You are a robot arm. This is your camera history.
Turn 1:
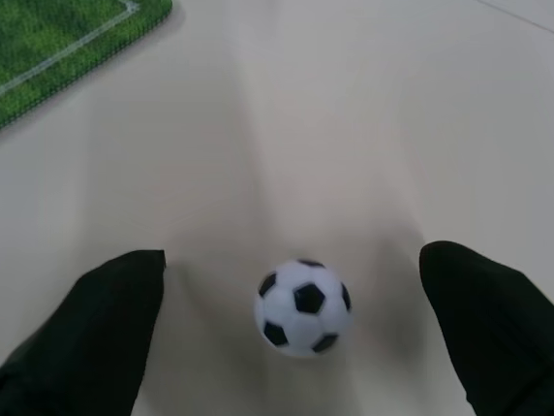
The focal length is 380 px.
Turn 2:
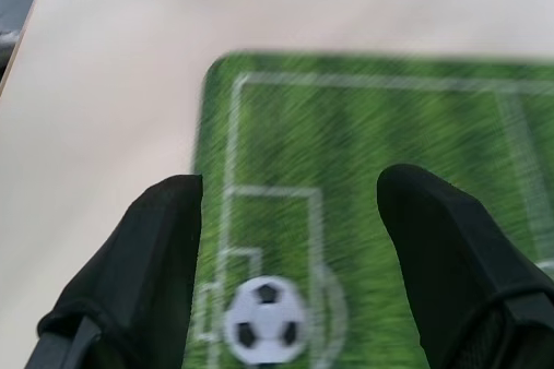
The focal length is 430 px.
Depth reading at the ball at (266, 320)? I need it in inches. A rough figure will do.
approx. 5 inches
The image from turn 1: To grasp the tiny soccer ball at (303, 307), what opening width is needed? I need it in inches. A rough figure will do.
approx. 1 inch
